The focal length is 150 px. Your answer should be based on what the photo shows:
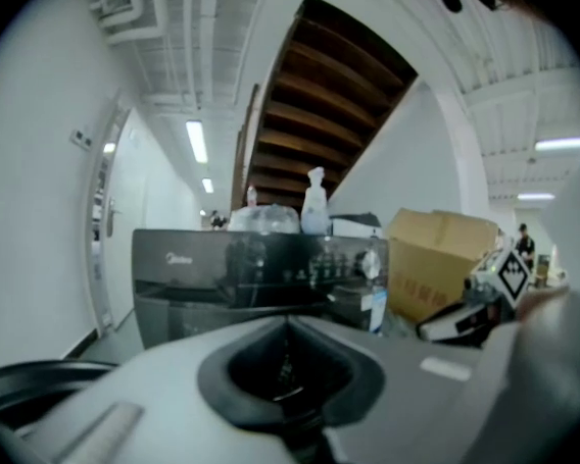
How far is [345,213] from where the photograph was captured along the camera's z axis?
211.6 cm

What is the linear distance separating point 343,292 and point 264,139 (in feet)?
4.957

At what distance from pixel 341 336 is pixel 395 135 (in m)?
2.041

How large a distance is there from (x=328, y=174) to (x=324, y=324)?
2065 mm

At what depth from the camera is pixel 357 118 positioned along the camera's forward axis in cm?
132.9

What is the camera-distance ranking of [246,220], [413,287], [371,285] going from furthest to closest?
[246,220] → [413,287] → [371,285]

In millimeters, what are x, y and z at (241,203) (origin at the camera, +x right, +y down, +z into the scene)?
(-604, -363, 1856)

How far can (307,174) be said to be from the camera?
181.8 centimetres

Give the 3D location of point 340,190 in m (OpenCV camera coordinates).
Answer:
(0.745, -0.623, 2.191)

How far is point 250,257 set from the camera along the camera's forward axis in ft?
0.813

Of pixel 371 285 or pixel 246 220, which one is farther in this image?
pixel 246 220

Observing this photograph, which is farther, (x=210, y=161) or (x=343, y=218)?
(x=210, y=161)

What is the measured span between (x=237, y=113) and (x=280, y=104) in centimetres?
82.6

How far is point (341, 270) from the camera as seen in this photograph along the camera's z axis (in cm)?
30.2

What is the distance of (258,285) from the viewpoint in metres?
0.247

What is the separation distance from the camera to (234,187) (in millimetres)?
1872

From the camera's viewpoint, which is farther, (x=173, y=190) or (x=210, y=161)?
(x=210, y=161)

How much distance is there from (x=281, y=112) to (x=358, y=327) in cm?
158.5

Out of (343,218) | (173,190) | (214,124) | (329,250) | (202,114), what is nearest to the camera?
(329,250)

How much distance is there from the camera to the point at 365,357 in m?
0.046

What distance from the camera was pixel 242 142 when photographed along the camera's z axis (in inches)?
71.36

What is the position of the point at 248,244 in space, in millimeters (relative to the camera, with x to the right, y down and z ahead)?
(-69, 20, 249)

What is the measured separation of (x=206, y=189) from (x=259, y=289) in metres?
4.656
